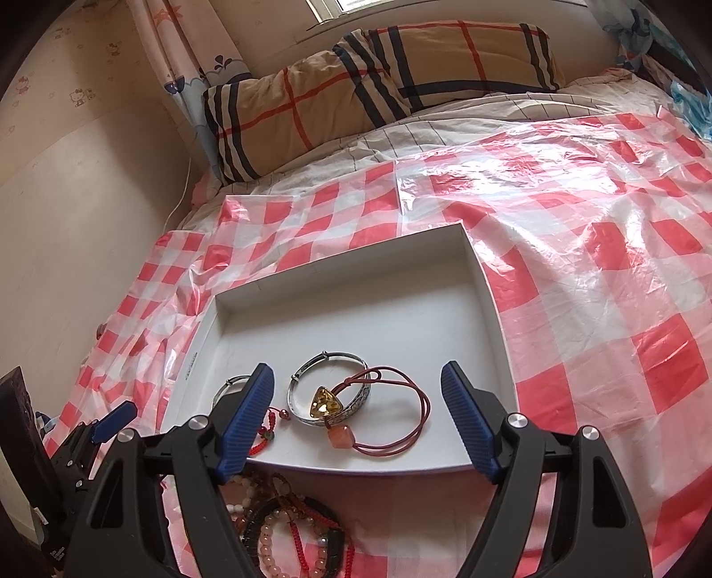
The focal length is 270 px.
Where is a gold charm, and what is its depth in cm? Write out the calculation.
Pixel: (325, 404)
Edge pixels: (312, 400), (342, 410)
Apparent size = √((342 − 312)² + (410 − 400)²) = 32 px
True size ≈ 2.1 cm
Depth = focal length × true size / apparent size = 270 × 2.1 / 32 = 17.7 cm
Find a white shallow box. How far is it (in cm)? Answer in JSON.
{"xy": [409, 303], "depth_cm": 22.6}
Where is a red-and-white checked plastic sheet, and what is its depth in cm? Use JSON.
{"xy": [587, 219], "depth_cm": 17.8}
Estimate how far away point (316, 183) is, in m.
0.588
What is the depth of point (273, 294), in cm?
29.0
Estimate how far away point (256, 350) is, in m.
0.262
